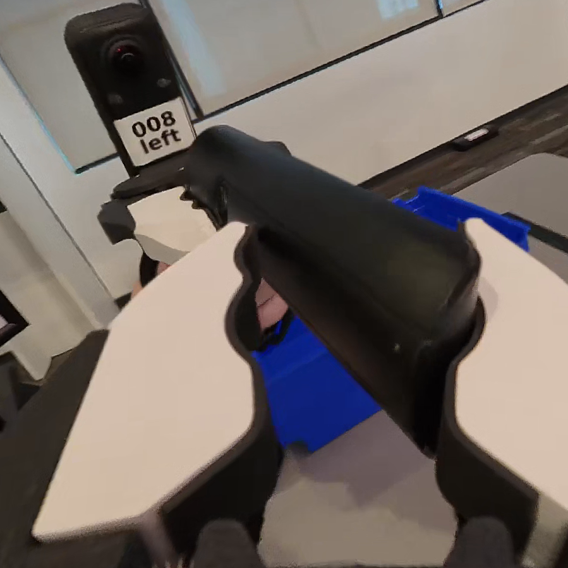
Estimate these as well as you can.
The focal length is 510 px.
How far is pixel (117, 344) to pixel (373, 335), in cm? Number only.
4.5

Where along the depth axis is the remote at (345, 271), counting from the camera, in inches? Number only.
4.0

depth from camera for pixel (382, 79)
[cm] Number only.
289.3

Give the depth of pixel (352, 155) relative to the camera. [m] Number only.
3.035

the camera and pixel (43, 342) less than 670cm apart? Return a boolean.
True

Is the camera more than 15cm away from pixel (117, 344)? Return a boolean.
False

